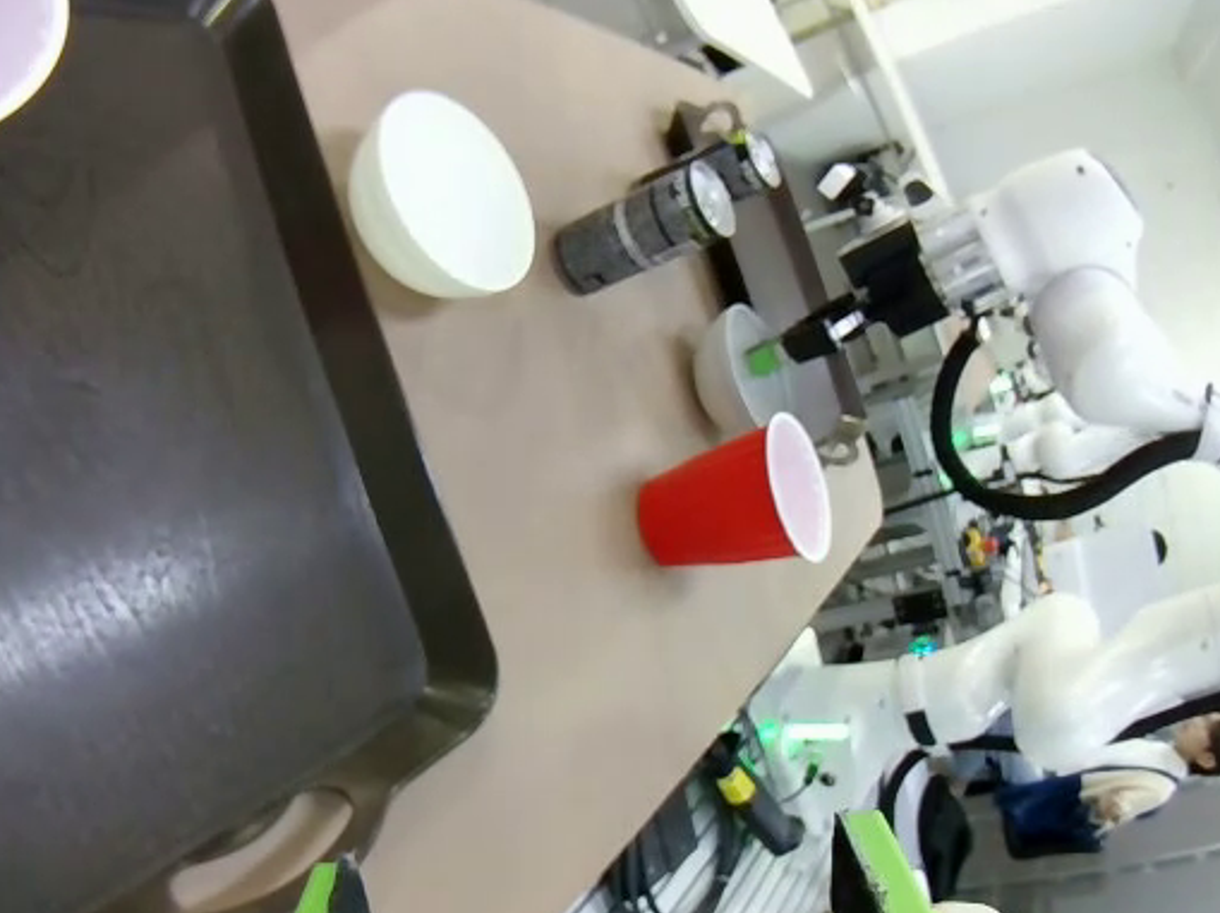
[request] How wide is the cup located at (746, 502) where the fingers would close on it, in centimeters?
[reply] 7.6 centimeters
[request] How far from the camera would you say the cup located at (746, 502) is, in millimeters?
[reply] 520 millimeters
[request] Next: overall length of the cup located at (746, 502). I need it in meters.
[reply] 0.127 meters
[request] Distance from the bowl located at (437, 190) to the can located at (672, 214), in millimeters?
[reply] 173 millimeters
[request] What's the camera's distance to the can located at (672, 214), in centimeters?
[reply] 51.1 centimeters
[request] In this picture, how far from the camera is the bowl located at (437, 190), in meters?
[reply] 0.399 meters
